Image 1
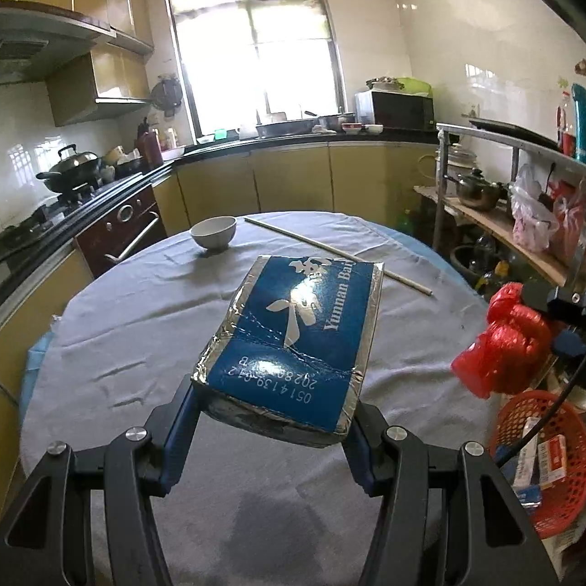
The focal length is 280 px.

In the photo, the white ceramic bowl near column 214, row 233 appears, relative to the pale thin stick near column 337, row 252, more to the left.
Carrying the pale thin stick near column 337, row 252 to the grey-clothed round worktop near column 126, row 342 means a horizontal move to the left in the frame.
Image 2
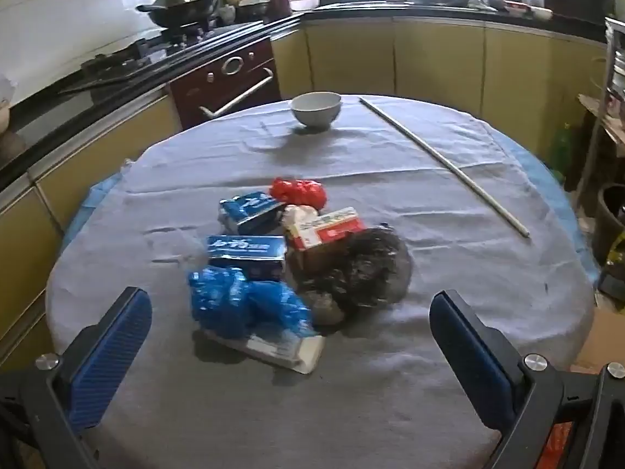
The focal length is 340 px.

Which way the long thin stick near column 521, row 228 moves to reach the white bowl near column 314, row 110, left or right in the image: left.
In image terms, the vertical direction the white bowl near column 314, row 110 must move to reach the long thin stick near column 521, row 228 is down.
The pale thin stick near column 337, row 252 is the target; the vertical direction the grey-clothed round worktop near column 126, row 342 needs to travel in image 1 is up.
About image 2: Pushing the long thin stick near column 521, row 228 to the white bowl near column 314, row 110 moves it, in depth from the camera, farther
